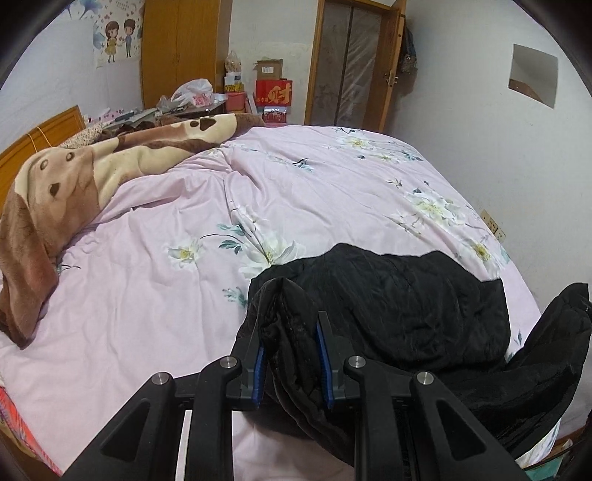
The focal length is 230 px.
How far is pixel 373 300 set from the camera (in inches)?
11.07

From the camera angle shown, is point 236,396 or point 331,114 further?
point 331,114

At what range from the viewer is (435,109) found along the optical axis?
4.509ft

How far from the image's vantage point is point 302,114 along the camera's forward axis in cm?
233.6

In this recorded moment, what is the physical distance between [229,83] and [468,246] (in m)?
2.499

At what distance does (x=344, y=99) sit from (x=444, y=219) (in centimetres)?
274.3

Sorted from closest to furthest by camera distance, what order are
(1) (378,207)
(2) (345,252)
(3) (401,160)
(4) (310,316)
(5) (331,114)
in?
(4) (310,316) < (2) (345,252) < (1) (378,207) < (3) (401,160) < (5) (331,114)

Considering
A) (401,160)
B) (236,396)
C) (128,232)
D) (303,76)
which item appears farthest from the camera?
(303,76)

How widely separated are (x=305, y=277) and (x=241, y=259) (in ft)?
0.531

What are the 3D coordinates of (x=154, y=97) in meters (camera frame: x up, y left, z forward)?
(1.587, 1.368, 1.504)

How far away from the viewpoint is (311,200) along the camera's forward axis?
22.49 inches

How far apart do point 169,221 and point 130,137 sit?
1.436 feet

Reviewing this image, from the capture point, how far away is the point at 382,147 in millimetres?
941

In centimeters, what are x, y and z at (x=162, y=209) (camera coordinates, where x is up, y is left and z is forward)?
(13.3, 35.5, 53.6)

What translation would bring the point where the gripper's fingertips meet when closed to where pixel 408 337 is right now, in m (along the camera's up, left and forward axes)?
(-0.064, -0.145, 0.117)

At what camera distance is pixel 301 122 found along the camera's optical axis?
2409 mm

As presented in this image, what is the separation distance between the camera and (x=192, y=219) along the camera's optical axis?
51.5 cm

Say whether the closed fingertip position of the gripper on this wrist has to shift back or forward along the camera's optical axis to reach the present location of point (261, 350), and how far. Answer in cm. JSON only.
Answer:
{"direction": "back", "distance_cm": 4.6}

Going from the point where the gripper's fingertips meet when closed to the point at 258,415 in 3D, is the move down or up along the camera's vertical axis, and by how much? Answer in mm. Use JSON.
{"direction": "down", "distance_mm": 170}

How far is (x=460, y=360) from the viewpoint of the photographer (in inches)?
9.31

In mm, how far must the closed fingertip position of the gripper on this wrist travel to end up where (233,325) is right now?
245

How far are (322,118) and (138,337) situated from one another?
10.201ft

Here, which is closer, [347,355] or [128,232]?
[347,355]

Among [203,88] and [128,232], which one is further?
[203,88]

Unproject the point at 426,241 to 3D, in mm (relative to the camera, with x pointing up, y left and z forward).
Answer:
(43, -338, 505)

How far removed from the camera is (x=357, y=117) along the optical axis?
2.610m

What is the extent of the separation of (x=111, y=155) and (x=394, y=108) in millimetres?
2762
